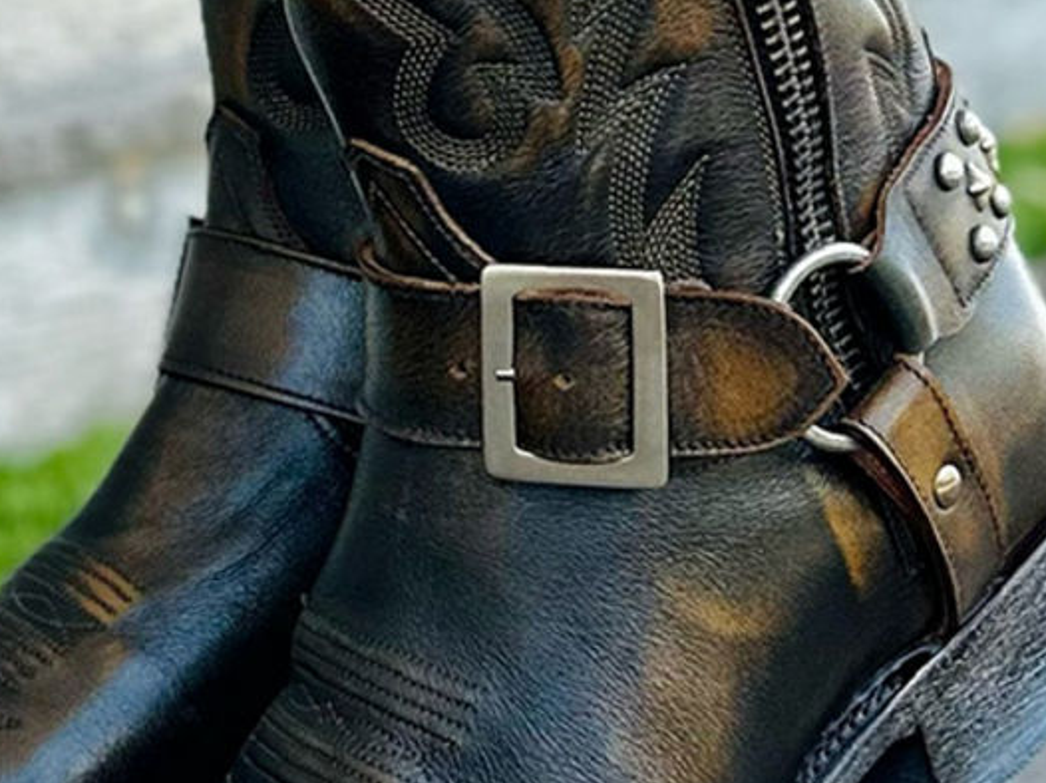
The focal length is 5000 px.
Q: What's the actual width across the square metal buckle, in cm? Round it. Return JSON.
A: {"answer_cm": 4}
